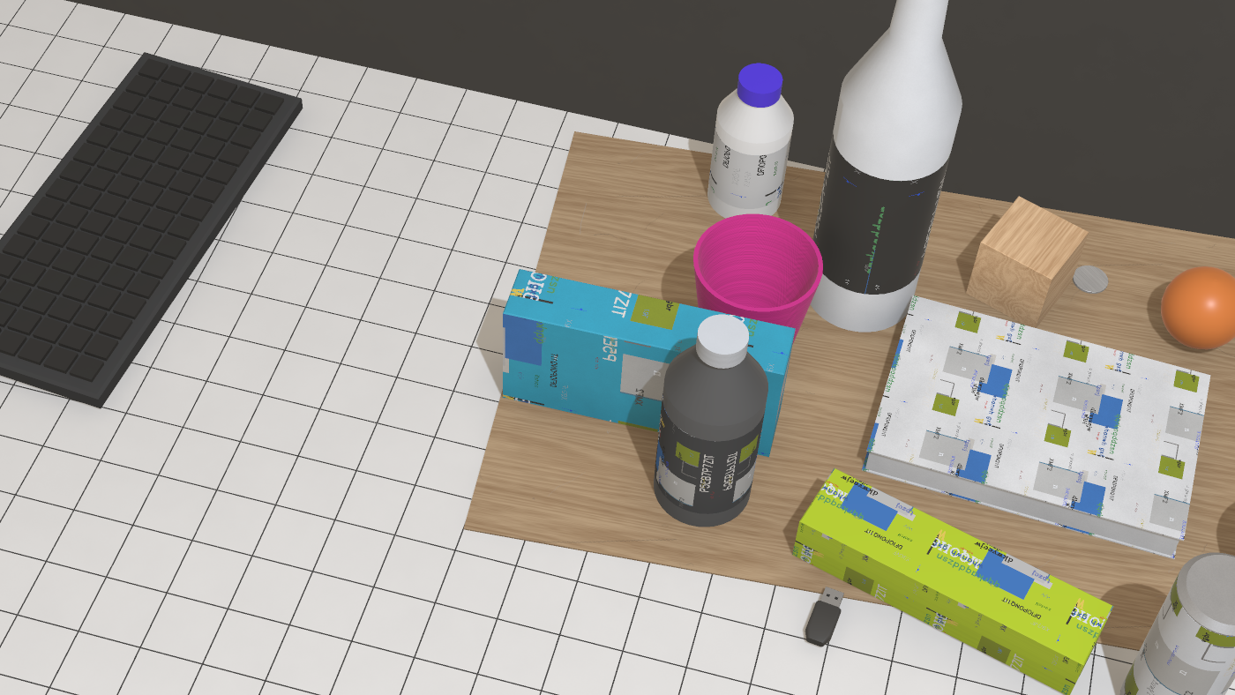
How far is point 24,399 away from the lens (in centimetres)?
126.2

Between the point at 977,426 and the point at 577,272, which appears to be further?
the point at 577,272

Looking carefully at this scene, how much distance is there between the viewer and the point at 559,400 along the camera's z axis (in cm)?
126.6

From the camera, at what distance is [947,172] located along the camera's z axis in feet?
6.057

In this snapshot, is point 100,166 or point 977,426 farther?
point 100,166

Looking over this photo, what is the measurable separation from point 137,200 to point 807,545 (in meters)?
0.531

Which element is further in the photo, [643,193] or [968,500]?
[643,193]

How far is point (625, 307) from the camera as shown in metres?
1.217

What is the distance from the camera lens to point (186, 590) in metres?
1.177

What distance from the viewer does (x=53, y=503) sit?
1212 millimetres

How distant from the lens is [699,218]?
1388 mm

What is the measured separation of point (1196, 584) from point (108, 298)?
71.8 centimetres

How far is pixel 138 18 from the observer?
1.494m

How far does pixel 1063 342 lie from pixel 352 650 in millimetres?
515

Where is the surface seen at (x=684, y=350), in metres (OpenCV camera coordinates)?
(0.041, 0.002, 1.164)

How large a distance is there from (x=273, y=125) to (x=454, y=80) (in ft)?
1.757

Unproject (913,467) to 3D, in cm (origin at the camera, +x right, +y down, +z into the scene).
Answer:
(18.9, 7.7, 123.8)
